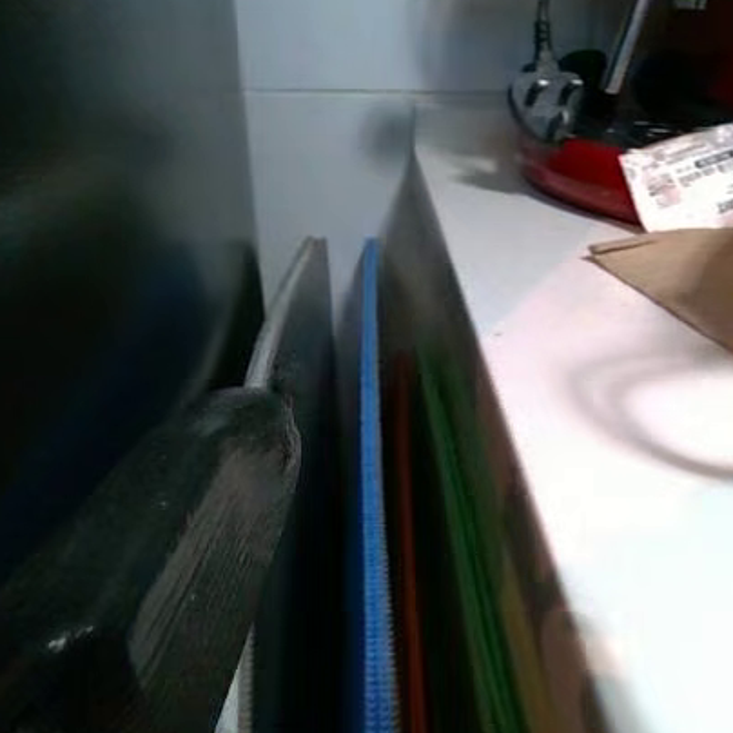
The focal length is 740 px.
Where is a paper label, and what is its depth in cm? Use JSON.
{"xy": [690, 182], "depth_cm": 41.7}
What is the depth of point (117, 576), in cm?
6.0
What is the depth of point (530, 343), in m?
0.287
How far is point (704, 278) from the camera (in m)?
0.352
